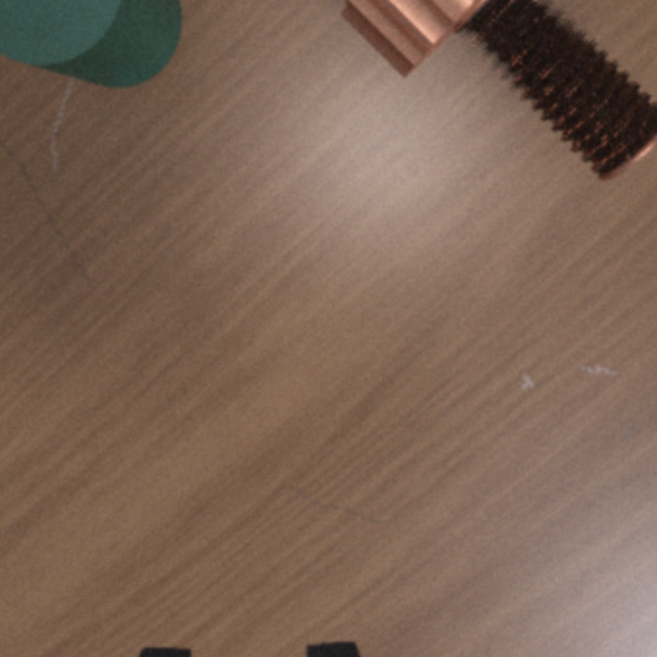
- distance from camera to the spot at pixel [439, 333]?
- 17 centimeters
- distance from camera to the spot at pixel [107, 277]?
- 17 centimeters
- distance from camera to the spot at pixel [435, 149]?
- 17 centimeters
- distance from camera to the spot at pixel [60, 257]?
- 17 centimeters
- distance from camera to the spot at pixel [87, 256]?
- 17 centimeters
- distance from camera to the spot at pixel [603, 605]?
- 18 centimeters
